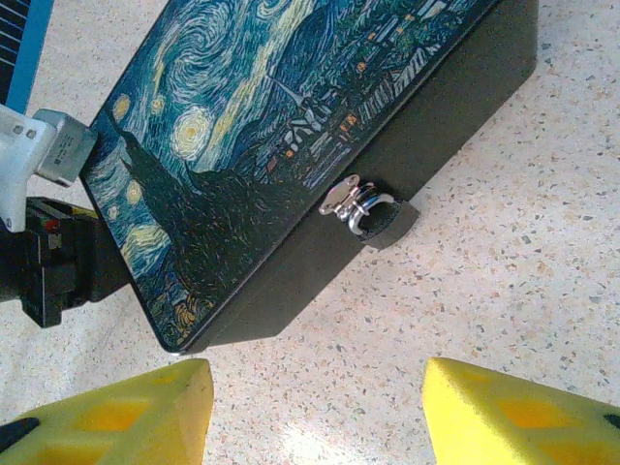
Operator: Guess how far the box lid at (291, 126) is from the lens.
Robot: 17.5 centimetres.
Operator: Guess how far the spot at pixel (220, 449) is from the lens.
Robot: 27.3 centimetres.
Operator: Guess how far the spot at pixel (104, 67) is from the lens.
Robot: 42.5 centimetres.
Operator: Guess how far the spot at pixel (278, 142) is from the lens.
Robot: 17.6 centimetres.
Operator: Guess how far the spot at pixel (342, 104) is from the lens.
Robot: 16.4 centimetres.
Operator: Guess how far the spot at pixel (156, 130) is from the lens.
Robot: 22.2 centimetres.
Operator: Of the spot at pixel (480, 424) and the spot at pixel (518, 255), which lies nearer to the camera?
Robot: The spot at pixel (480, 424).
